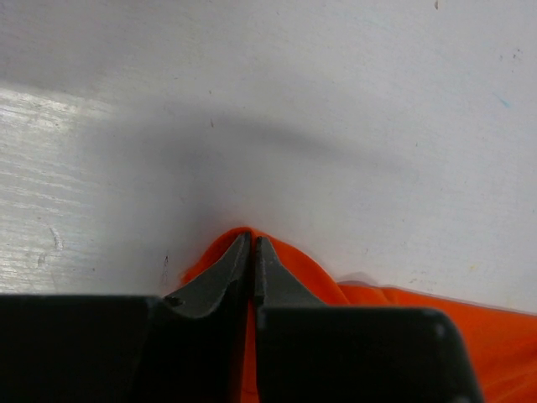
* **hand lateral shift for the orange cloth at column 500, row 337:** 208 mm to the right
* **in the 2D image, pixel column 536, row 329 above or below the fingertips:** below
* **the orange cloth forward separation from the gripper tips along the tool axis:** 11 mm
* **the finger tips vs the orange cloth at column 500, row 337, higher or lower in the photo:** higher
